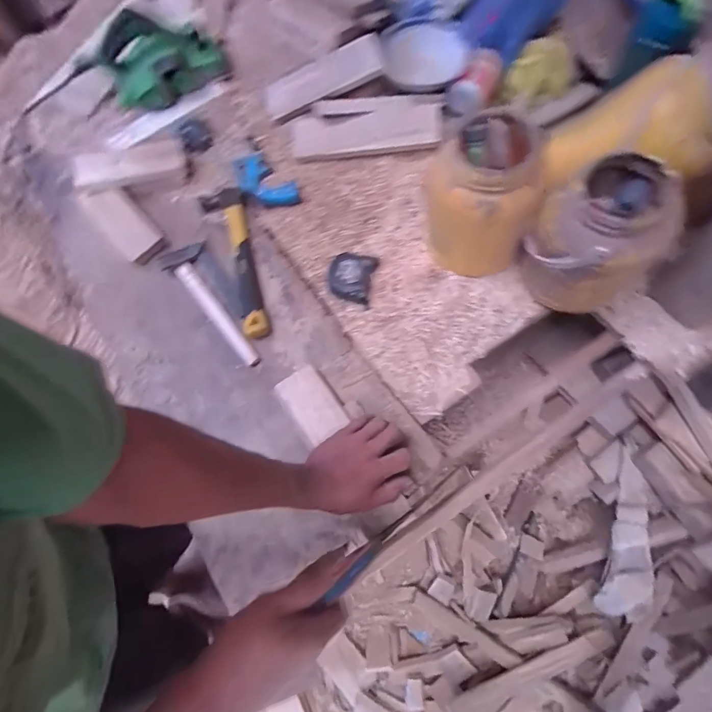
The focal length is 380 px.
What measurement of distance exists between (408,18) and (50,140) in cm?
81.3

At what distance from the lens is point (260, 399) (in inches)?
23.43

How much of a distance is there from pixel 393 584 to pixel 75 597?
747 mm

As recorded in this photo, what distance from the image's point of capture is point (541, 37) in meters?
0.69

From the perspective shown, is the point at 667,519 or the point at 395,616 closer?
the point at 667,519

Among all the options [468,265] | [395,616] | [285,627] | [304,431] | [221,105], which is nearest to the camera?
[285,627]

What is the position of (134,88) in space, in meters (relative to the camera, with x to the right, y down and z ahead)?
(-0.447, -0.540, 0.766)

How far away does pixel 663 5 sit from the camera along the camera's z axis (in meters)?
0.51

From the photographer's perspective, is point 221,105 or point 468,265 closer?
point 468,265

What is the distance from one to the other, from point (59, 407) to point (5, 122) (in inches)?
46.75

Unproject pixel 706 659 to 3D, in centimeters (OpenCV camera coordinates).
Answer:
(71.4, 61.8, 77.4)

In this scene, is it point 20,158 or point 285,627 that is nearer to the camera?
point 285,627

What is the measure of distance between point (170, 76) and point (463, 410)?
0.97 m

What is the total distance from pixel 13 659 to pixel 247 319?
1.495 feet

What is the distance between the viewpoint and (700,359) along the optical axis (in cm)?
57.1

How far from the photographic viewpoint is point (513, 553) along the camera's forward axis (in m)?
1.03

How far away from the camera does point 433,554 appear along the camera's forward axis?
0.94 m

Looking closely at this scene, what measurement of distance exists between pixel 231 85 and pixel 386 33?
0.34m

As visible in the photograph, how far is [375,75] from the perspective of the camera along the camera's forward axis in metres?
0.73

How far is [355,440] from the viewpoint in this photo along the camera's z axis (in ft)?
1.69

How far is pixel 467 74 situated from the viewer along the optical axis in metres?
0.70

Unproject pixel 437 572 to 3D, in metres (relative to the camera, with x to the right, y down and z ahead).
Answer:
(0.199, 0.526, 0.922)

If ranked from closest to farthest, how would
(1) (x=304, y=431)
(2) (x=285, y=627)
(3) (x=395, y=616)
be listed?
(2) (x=285, y=627)
(1) (x=304, y=431)
(3) (x=395, y=616)
